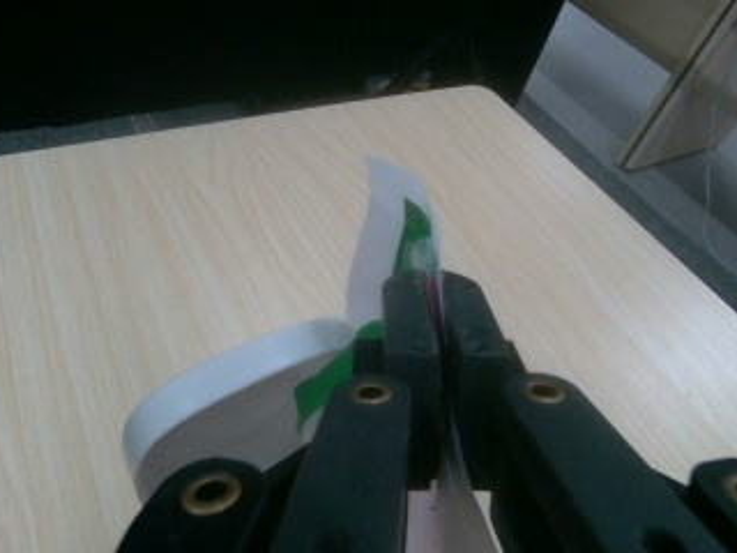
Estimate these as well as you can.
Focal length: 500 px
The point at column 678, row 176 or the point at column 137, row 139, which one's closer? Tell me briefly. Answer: The point at column 137, row 139.
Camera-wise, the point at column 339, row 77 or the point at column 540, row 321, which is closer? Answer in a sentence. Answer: That's the point at column 540, row 321.
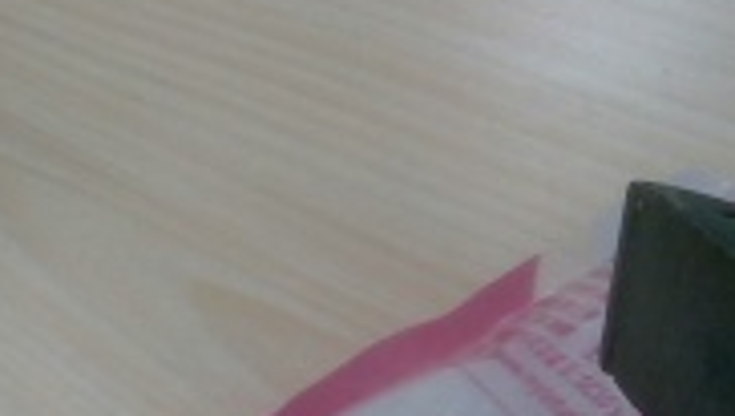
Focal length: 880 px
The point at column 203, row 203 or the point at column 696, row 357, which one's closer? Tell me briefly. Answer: The point at column 696, row 357.
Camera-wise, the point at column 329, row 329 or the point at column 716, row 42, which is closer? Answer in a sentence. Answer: That's the point at column 329, row 329.
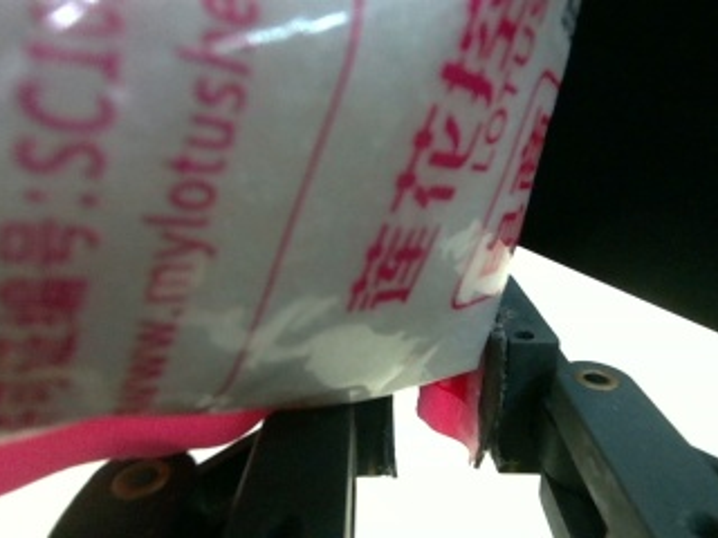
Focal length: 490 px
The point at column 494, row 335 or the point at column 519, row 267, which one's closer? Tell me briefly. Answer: The point at column 494, row 335.
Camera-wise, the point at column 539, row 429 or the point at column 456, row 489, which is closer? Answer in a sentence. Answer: That's the point at column 539, row 429.
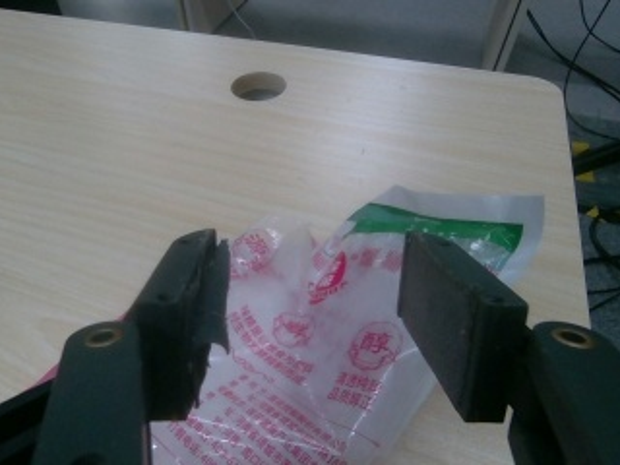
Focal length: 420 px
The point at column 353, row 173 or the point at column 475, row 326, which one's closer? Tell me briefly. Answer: The point at column 475, row 326.
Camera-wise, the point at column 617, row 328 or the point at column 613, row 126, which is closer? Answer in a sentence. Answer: That's the point at column 617, row 328.
